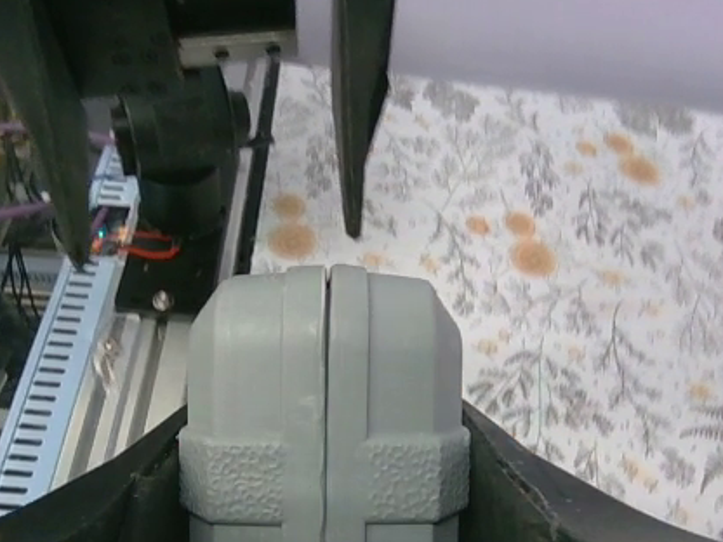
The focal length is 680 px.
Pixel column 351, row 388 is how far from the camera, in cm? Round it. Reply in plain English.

In camera coordinates, pixel column 351, row 388 has a depth of 11 cm.

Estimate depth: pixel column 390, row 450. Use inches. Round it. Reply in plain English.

From the lens, pixel column 390, row 450 is about 4 in away.

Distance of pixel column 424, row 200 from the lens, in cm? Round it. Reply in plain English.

In this image, the depth of pixel column 424, row 200 is roughly 61 cm.

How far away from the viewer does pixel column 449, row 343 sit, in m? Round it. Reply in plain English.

Pixel column 449, row 343 appears at a camera distance of 0.11 m.

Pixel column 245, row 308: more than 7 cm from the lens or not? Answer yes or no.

yes

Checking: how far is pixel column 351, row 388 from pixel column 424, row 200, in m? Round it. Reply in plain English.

The Euclidean distance from pixel column 351, row 388 to pixel column 424, row 200 measures 0.52 m.

